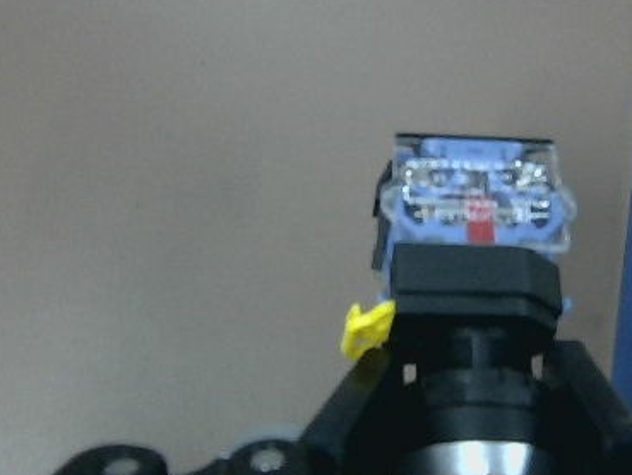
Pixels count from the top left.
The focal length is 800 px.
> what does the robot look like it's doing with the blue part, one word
Gripping
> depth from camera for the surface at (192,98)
10.2 inches
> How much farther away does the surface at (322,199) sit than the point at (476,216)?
3.8 inches
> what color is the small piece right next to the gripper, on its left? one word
Yellow
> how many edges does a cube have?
12 edges
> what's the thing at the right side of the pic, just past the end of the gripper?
It's a blue device with a clear cover and a red mark in the middle.
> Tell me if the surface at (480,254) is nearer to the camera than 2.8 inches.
No
